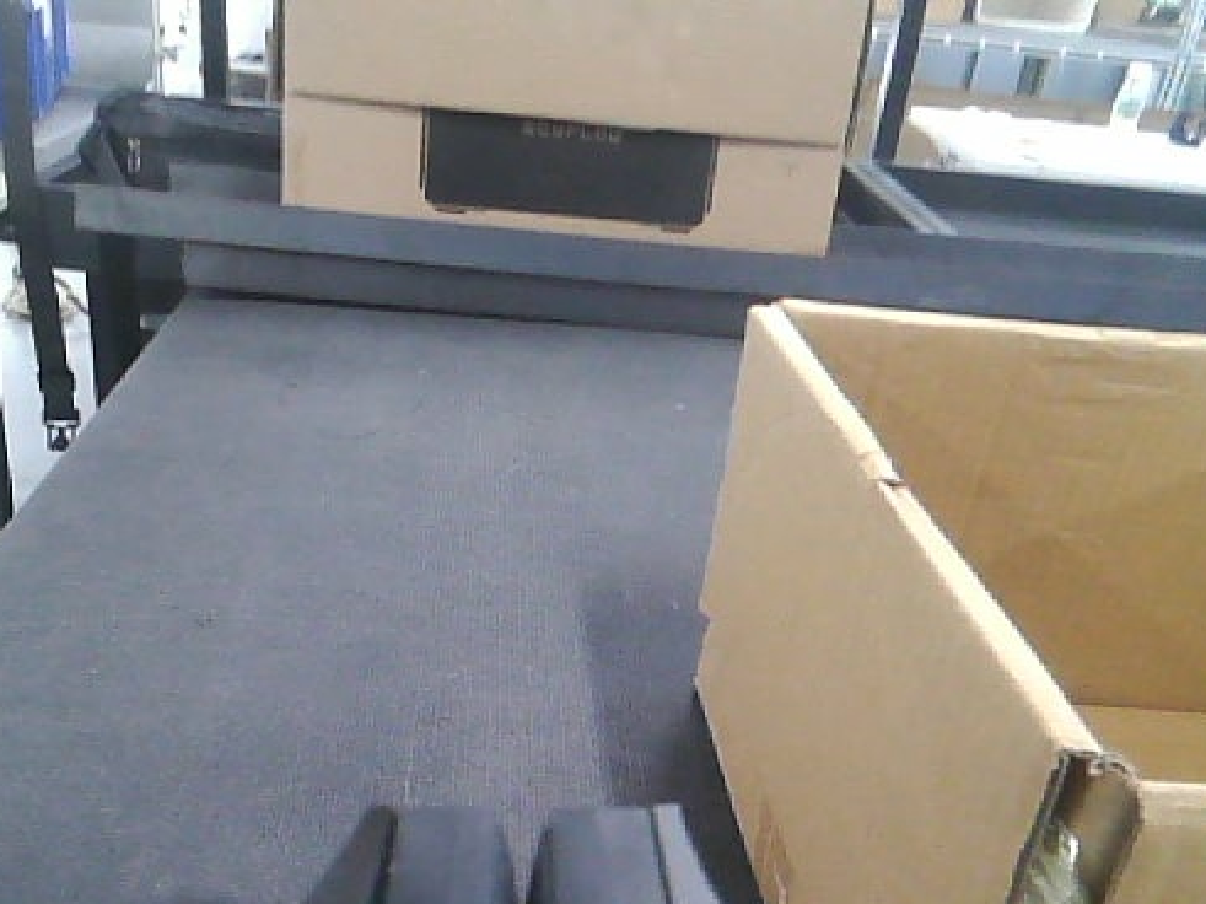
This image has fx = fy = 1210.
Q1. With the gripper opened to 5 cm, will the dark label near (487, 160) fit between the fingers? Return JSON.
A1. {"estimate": false}

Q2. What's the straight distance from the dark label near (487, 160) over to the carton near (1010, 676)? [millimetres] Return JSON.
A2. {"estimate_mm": 831}

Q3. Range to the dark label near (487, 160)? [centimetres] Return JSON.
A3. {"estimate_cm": 101.4}

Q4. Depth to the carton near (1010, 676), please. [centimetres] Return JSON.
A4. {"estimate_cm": 26.7}

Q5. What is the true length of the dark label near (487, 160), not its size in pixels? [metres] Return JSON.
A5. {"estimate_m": 0.242}

